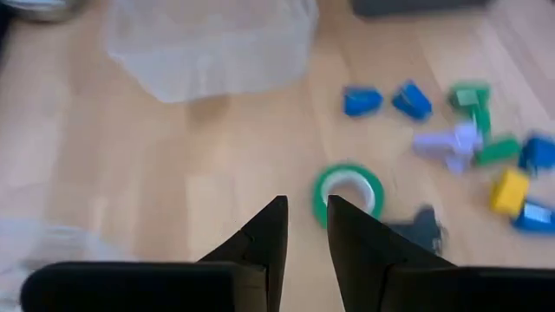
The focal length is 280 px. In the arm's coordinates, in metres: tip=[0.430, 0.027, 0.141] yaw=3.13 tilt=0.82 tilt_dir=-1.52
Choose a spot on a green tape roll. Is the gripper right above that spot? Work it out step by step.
Green tape roll: pixel (343, 173)
Going straight down, the gripper lands at: (304, 259)
Offset right in the image ≈ 0.037 m
Offset up in the image ≈ 0.067 m
Image right, in the arm's axes = (cos(yaw), sin(yaw)) = (cos(3.13), sin(3.13)) = (-1.000, 0.012)
Image up, in the arm's axes = (-sin(yaw), cos(yaw)) = (-0.012, -1.000)
Move = offset right × image right + offset up × image up = 0.037 × (-1.000, 0.012) + 0.067 × (-0.012, -1.000) = (-0.038, -0.067) m
New position = tip + move = (0.430, 0.027) + (-0.038, -0.067) = (0.392, -0.040) m
Length of the move = √((-0.038)² + (-0.067)²) = 0.077 m
Lined up (within 0.02 m)? 0.077 ≥ 0.02, so no
